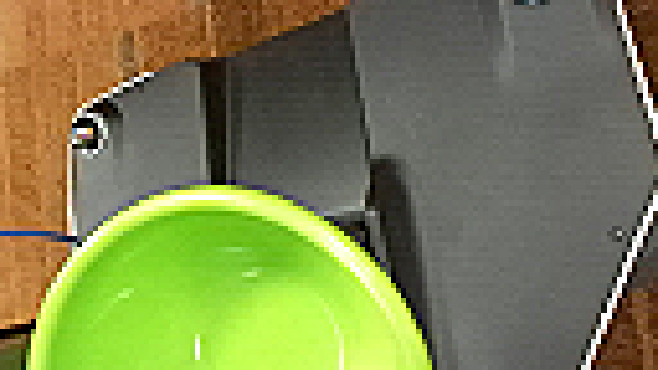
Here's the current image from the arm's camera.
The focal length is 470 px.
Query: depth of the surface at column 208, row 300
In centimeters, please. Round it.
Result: ~16 centimeters
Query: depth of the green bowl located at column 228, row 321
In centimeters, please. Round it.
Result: ~16 centimeters
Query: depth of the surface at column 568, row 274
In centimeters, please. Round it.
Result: ~35 centimeters
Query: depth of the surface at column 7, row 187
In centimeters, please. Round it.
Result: ~110 centimeters
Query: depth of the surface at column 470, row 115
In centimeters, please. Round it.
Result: ~40 centimeters
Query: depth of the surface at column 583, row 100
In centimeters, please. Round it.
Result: ~37 centimeters
